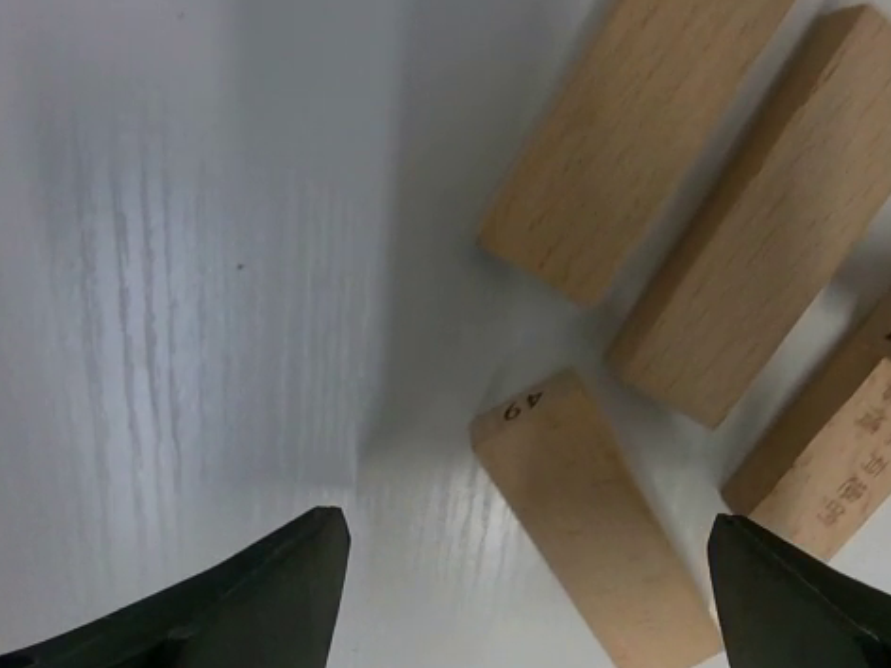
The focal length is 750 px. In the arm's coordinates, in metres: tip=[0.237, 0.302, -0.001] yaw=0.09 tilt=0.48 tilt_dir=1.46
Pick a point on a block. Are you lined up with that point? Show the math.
Block: at (857, 102)
Spot straight below the gripper: (518, 528)
Offset right in the image ~ 0.059 m
Offset up in the image ~ 0.080 m
Image right, in the arm's axes = (cos(yaw), sin(yaw)) = (cos(0.09), sin(0.09)) = (0.996, 0.090)
Image up, in the arm's axes = (-sin(yaw), cos(yaw)) = (-0.090, 0.996)
Move = offset right * image right + offset up * image up = 0.059 * (0.996, 0.090) + 0.080 * (-0.090, 0.996) = (0.052, 0.085) m
Goal = tip + move = (0.237, 0.302) + (0.052, 0.085) = (0.289, 0.387) m
Length of the move = sqrt(0.052**2 + 0.085**2) = 0.100 m
Lined up (within 0.02 m)? 0.100 >= 0.02, so no
